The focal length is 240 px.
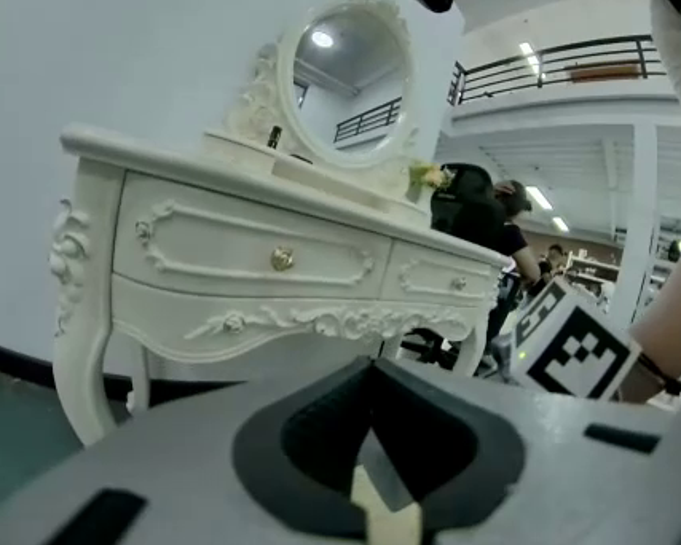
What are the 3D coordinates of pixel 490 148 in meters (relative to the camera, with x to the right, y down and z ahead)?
(2.273, -1.864, 2.919)

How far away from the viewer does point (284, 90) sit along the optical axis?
0.57 metres

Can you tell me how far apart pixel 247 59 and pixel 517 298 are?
151.5 cm

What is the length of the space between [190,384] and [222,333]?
64.4cm

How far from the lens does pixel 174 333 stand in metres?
0.28

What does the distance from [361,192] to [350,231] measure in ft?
1.26

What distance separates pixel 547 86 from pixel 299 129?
10.154 ft

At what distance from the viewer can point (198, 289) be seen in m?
0.28

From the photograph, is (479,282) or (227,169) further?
(479,282)

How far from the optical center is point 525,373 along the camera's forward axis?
0.381ft

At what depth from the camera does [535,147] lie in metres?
2.37

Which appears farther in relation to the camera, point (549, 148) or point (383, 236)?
point (549, 148)

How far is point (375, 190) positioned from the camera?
809mm

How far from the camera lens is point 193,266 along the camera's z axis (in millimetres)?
266

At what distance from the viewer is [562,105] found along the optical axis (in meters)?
1.54

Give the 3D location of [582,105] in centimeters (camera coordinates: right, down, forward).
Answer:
(247.0, -166.0, 135.1)

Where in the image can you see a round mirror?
(343,78)

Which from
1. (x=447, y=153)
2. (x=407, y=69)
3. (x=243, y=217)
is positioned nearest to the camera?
(x=243, y=217)
